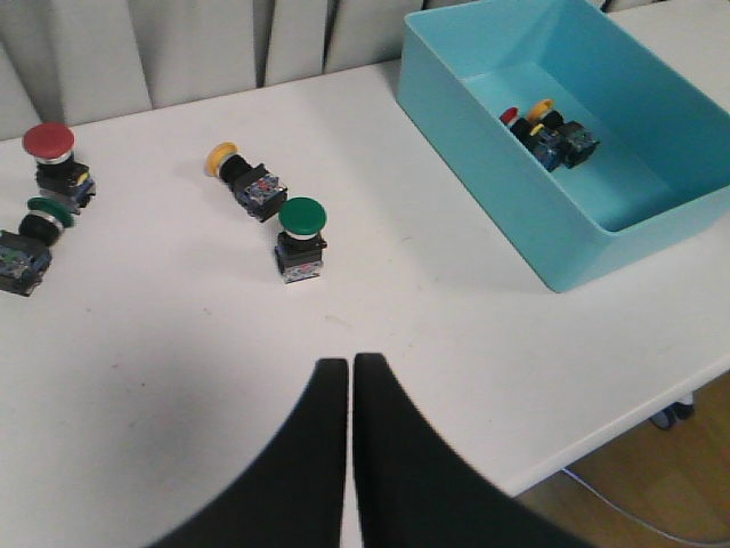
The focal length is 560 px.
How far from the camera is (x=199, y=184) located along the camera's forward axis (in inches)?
21.20

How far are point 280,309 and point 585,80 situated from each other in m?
0.475

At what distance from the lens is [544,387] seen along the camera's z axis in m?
0.465

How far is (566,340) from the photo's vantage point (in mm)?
495

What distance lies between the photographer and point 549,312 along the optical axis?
0.510 m

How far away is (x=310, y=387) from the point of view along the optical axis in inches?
3.99

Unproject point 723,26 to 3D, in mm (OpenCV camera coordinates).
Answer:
(563, -349, 883)

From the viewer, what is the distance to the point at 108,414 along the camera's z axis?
402 mm

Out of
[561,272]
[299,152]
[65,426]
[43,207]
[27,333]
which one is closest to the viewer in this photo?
[65,426]

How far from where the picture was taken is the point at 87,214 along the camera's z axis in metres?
0.500

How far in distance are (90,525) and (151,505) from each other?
37mm

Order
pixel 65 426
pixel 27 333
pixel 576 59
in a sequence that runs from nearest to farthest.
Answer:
pixel 65 426
pixel 27 333
pixel 576 59

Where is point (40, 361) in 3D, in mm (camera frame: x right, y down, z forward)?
(-240, 83, 417)

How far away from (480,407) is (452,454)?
391 millimetres

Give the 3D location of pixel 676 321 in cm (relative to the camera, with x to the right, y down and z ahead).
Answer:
(29.0, 6.7, 52.5)

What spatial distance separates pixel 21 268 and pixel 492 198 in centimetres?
41.4

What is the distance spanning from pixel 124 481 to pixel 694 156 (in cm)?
60.9

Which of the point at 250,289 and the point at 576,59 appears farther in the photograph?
the point at 576,59

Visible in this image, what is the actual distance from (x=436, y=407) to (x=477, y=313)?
0.098 metres

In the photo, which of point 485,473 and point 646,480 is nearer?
point 485,473

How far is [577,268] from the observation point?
0.490 meters

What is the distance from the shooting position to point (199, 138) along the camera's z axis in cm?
57.4
